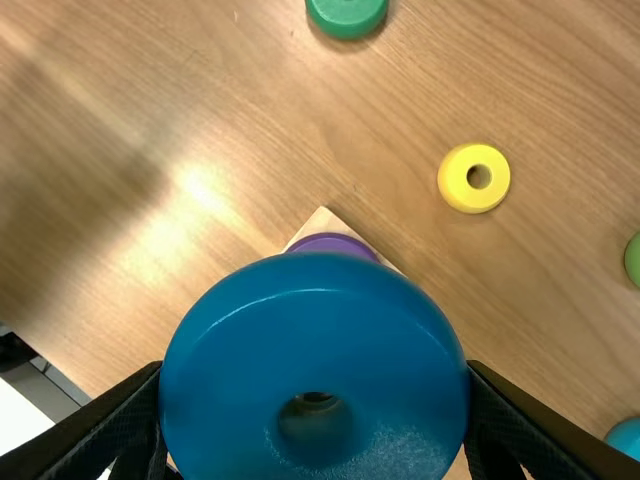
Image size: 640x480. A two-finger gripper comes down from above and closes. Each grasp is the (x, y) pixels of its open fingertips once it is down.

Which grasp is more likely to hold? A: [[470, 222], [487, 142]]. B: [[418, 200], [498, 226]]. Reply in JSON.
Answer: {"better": "A", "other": "slips"}

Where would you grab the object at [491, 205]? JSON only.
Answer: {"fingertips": [[455, 131], [479, 226]]}

